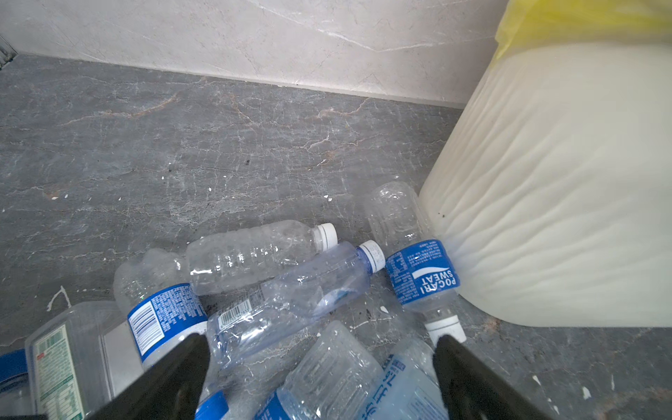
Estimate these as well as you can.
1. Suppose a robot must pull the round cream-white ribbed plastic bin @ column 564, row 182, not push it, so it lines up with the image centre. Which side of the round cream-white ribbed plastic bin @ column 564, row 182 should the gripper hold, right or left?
Left.
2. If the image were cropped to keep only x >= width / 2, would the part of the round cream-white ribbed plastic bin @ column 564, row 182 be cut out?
No.
